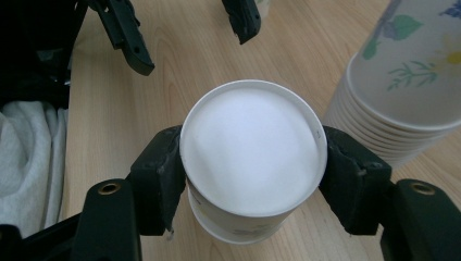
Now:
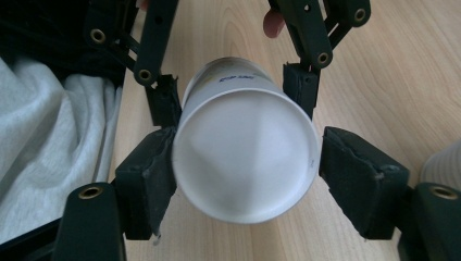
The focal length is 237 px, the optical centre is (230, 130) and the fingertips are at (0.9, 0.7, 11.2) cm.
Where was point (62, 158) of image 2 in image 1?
[13, 173]
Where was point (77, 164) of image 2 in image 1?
[30, 173]
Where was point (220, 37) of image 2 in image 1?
[153, 53]
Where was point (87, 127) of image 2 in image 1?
[34, 144]
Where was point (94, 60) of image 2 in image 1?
[29, 85]
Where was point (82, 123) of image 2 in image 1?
[27, 143]
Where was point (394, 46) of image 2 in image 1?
[292, 46]
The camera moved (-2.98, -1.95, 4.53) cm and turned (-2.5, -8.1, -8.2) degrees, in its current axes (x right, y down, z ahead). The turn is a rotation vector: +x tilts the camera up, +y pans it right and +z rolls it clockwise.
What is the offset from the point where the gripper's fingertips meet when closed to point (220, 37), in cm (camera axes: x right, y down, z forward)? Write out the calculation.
In image 1: (153, 53)
Lens distortion: small
Without the rotation = (153, 53) rotated by (2.5, 8.1, 8.2) degrees = (200, 36)
Shift in x = 200 - 220 = -20 px
Pixels from centre = 200 - 230 = -30 px
Depth = (focal length * move right - pixels from centre * move ahead) / shift = (237 * (-2.98) - (-30) * 4.53) / (-20) = (-706.26 - (-135.9)) / (-20) = -570.36 / (-20) = 28.5 cm
Right of the camera = (x - centre x) * depth / focal length = (220 - 230) * 28.5 / 237 = -1.2 cm
Down from the camera = (y - centre y) * depth / focal length = (37 - 130) * 28.5 / 237 = -11.2 cm
From the fingertips = (right, down, depth) - fingertips = (-1.2, -11.2, 28.5) - (0.9, 0.7, 11.2) = (-2.1, -11.9, 17.3) cm
Between the fingers? no
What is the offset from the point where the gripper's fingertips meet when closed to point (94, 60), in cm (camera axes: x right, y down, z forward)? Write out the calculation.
In image 1: (29, 85)
Lens distortion: small
Without the rotation = (29, 85) rotated by (2.5, 8.1, 8.2) degrees = (87, 56)
Shift in x = 87 - 94 = -7 px, too small to triangulate
Estimated depth: about 27.5 cm
Right of the camera = (x - centre x) * depth / focal length = (94 - 230) * 27.5 / 237 = -15.8 cm
Down from the camera = (y - centre y) * depth / focal length = (60 - 130) * 27.5 / 237 = -8.1 cm
From the fingertips = (right, down, depth) - fingertips = (-15.8, -8.1, 27.5) - (0.9, 0.7, 11.2) = (-16.7, -8.8, 16.3) cm
Between the fingers? no
